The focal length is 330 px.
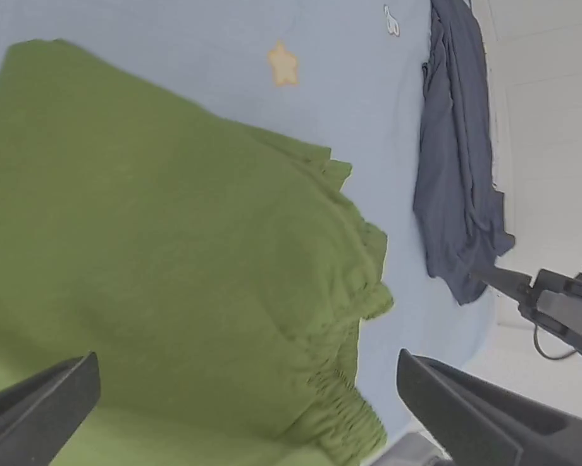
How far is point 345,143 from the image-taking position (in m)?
0.301

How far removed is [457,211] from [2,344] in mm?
592

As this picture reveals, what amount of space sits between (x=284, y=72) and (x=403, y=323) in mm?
329

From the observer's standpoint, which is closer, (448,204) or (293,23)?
(293,23)

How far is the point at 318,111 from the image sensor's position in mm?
274

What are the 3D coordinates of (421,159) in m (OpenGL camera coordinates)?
(0.174, 0.094, -0.416)

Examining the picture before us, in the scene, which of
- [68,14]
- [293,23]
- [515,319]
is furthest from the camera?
[515,319]

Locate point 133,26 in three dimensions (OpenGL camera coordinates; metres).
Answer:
(-0.091, 0.121, -0.156)

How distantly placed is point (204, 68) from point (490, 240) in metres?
0.656

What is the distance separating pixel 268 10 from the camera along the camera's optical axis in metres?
0.229

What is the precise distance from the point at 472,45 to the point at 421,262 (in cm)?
55.0

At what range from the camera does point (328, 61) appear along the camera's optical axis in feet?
0.928

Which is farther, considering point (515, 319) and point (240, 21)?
point (515, 319)

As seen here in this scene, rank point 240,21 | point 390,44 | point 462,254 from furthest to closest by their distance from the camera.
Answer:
point 462,254
point 390,44
point 240,21

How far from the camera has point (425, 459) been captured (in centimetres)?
43.5

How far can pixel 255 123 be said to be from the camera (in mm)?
226

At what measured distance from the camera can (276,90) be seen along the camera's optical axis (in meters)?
0.238

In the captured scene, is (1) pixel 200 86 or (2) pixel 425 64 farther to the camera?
(2) pixel 425 64

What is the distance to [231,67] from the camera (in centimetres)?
20.7

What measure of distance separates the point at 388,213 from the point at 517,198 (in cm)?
61.5

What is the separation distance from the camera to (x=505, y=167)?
0.767 meters

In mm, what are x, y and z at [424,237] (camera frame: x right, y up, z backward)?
(177, -7, -424)

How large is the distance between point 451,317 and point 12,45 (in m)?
0.651
